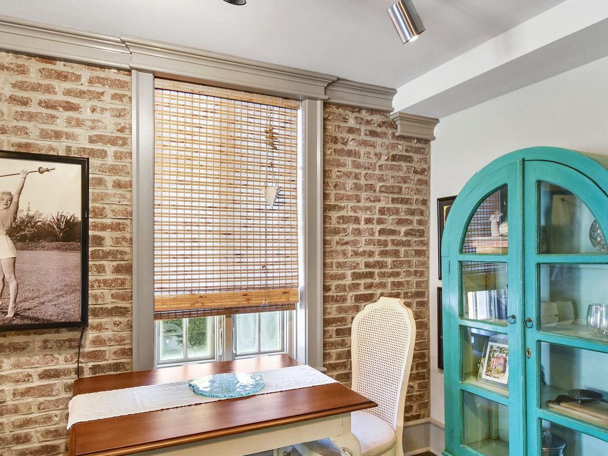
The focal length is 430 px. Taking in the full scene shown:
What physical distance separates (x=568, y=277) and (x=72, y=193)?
244 cm

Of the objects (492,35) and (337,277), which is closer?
(492,35)

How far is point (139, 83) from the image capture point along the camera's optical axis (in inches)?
91.4

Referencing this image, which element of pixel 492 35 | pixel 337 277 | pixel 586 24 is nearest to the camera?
pixel 586 24

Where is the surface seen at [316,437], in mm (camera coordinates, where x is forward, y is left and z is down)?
(1743, -47, 867)

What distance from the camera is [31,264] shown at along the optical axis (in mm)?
2032

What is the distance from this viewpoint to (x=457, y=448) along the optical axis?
242 cm

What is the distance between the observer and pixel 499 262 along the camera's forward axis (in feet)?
7.52

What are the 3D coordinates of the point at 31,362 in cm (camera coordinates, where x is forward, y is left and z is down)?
(205, 137, 68)

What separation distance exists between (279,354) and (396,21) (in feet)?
6.40

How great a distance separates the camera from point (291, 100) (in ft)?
9.29

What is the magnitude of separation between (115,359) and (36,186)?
0.99m

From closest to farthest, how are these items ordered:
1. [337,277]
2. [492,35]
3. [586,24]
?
[586,24] → [492,35] → [337,277]

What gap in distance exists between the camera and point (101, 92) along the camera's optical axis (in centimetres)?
225

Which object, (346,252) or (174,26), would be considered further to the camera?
(346,252)

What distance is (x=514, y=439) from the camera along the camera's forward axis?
6.97 ft

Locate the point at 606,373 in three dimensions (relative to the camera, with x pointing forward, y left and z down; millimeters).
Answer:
(1881, -1276, 621)

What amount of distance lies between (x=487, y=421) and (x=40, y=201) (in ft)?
8.58

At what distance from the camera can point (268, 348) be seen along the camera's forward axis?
2.82m

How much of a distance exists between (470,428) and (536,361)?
0.61m

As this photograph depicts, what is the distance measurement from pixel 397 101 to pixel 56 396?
110 inches

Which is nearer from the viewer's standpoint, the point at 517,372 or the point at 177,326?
the point at 517,372

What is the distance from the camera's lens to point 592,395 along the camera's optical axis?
6.35 feet
